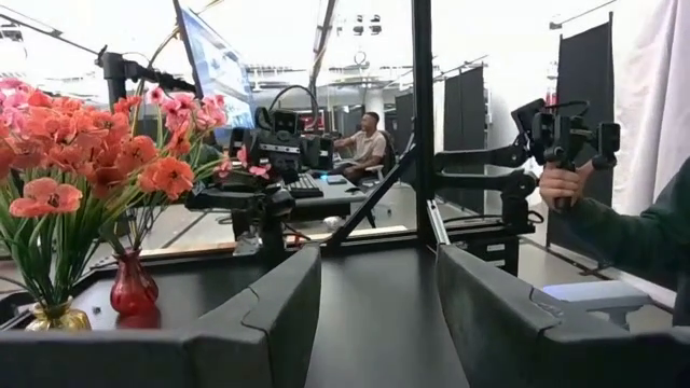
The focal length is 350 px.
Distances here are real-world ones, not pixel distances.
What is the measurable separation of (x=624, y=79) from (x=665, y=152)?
59.9cm

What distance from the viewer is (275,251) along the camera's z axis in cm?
77.9

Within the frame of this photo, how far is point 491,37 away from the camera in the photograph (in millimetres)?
3954

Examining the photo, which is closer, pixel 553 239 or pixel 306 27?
pixel 553 239

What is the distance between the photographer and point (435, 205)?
810mm

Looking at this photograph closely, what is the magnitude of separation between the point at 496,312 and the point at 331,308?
0.498 metres

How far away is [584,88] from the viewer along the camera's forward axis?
109.09 inches

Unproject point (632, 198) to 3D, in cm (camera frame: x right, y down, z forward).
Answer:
(197.1, 1.0, 239.5)

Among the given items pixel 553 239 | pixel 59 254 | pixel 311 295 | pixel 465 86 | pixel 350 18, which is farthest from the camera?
pixel 350 18

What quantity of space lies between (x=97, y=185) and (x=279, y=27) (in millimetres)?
4930

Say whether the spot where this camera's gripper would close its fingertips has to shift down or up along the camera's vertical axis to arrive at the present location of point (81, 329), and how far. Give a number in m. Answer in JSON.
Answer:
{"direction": "down", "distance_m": 0.126}

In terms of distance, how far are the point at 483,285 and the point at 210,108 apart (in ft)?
2.024

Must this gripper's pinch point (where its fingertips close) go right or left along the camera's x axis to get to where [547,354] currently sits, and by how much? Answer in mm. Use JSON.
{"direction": "right", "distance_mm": 22}

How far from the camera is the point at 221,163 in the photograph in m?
0.597

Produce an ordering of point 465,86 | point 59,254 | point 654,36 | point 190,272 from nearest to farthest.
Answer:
point 59,254, point 190,272, point 654,36, point 465,86

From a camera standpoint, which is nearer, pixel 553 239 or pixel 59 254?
pixel 59 254

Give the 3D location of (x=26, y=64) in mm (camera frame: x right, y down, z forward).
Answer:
(-3524, -1460, 3790)

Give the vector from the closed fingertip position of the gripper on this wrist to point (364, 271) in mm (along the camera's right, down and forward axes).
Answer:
(23, 125, 573)

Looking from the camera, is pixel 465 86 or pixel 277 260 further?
pixel 465 86

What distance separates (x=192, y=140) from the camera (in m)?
0.574

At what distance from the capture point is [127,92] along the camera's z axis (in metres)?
1.066

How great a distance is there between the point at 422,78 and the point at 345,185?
2.271 feet

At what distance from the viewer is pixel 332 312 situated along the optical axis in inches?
20.89

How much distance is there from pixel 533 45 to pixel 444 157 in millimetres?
3353

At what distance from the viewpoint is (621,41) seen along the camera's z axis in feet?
7.957

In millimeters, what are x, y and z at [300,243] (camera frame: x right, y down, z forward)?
(-114, 109, 833)

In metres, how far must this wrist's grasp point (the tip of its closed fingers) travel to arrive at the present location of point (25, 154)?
0.347
